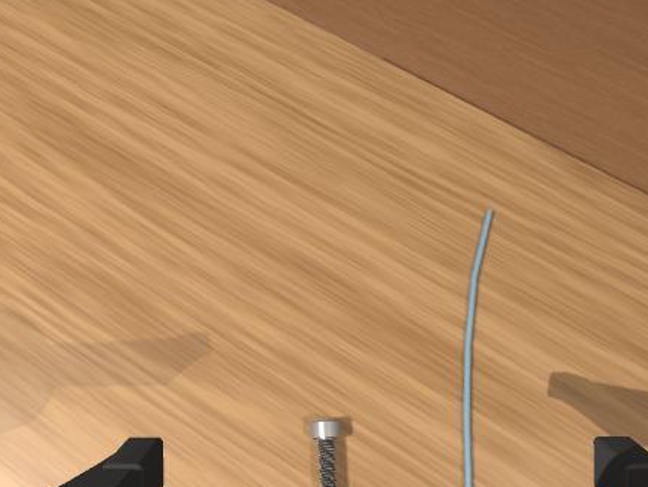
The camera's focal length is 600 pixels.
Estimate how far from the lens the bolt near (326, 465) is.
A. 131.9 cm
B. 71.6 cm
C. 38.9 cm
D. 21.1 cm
C.
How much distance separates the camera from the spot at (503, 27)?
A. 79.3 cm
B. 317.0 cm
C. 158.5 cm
C.
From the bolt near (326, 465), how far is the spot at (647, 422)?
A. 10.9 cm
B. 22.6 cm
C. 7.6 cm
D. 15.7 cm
B.
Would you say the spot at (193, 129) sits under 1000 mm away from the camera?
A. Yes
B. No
A.
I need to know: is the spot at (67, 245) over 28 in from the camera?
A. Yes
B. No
B.
